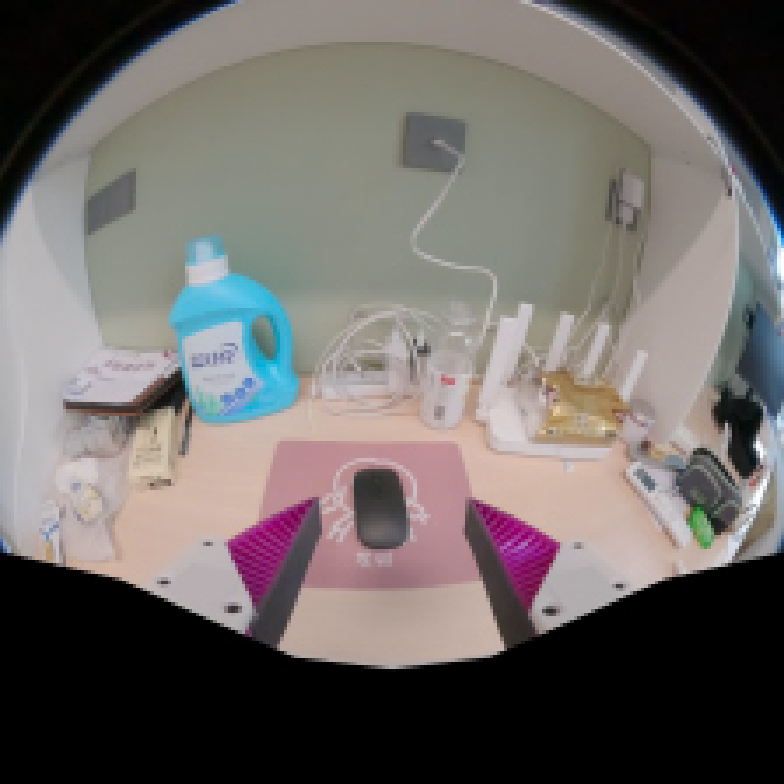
> Which edge of the image, left or right, should be trimmed inward to remove the white router at pixel (509, 435) while keeping the dark grey mouse at pixel (383, 512)?
right
> If the camera turned toward the blue detergent bottle at pixel (222, 337) and badly overshot, from which edge of the view would the blue detergent bottle at pixel (222, 337) leave, left or right?
right
> If a person described the wall socket at pixel (435, 145) as being to the left of the blue detergent bottle at pixel (222, 337) here, did they make an error?
yes
> Seen by the camera, which item is not farther right, the dark grey mouse at pixel (383, 512) or the white router at pixel (509, 435)?
the dark grey mouse
